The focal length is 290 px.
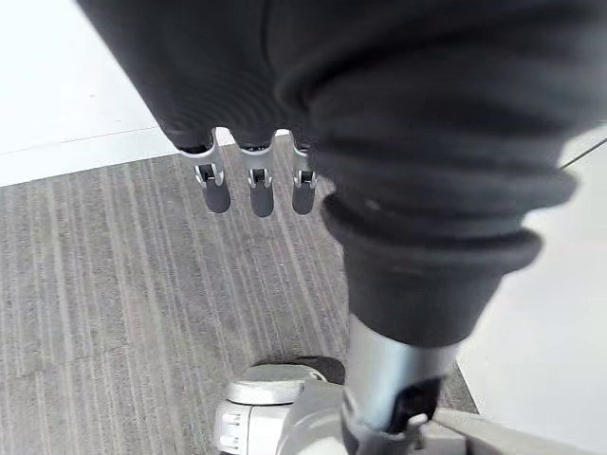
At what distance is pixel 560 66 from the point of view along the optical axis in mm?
43

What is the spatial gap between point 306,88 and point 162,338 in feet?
2.02

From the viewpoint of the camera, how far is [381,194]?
0.213 ft

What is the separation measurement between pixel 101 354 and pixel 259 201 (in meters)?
0.54

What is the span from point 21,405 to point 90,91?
0.56 metres

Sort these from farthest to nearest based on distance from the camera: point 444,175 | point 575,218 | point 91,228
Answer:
point 91,228, point 575,218, point 444,175

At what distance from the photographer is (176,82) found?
7.2 centimetres

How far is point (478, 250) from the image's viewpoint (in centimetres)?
6.5

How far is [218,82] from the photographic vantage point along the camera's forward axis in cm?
7.2

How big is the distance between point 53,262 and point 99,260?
0.270ft

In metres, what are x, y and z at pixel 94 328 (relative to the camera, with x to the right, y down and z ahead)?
(-0.414, 0.174, 0.541)

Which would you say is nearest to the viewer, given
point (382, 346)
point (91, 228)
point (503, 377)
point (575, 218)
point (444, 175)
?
point (444, 175)

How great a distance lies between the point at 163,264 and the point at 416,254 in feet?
2.07

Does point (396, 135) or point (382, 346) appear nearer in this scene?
point (396, 135)

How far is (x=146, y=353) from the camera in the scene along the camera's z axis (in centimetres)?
54.4

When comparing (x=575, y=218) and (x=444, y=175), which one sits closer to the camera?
(x=444, y=175)

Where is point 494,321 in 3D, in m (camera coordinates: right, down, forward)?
(0.309, 0.145, 0.488)

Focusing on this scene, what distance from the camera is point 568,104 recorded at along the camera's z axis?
4.9cm

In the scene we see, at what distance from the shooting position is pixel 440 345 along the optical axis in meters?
0.08

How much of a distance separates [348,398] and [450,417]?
0.184 ft

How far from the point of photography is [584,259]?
12.76 inches

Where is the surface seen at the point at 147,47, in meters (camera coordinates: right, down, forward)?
(-0.035, -0.040, 0.060)
